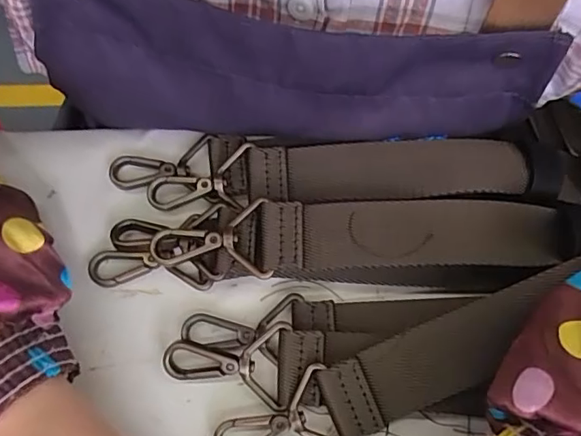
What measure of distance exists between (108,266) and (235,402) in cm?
9.9

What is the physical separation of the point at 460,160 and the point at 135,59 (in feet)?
0.575

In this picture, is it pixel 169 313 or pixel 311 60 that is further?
pixel 169 313

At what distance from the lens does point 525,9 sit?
225mm

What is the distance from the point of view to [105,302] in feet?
0.911

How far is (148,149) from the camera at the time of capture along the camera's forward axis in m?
0.308

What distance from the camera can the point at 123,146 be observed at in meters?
0.308

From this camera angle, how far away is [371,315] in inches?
10.52

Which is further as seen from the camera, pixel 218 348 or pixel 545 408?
pixel 218 348

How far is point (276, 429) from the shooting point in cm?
24.3

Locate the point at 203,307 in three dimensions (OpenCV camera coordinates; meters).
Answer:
(-0.046, 0.047, 0.276)

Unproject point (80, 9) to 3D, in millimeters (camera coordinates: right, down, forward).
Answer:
(-96, -96, 244)

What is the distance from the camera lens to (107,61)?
262 millimetres

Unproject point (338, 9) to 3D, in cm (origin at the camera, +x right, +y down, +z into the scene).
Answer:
(2.3, -10.0, 25.4)

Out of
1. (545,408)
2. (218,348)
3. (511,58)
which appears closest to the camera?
(545,408)

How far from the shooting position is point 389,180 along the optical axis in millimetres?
282

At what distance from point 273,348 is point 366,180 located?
0.332 ft

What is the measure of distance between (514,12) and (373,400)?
0.599 ft

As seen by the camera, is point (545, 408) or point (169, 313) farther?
point (169, 313)

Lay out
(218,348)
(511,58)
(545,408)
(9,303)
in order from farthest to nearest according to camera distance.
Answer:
1. (218,348)
2. (511,58)
3. (9,303)
4. (545,408)

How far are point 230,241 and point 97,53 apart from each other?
113 millimetres

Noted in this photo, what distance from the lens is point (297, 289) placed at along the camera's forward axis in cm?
28.2

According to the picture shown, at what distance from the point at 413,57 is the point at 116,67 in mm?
144
